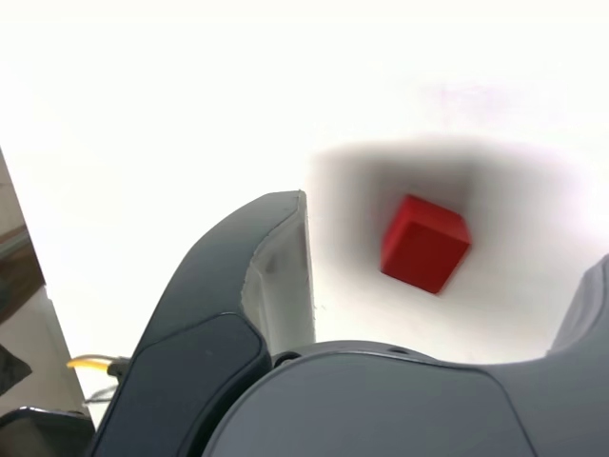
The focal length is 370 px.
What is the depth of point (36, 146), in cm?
28.9
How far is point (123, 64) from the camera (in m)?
0.243
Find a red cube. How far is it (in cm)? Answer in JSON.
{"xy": [428, 242], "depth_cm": 21.4}
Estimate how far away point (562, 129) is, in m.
0.205
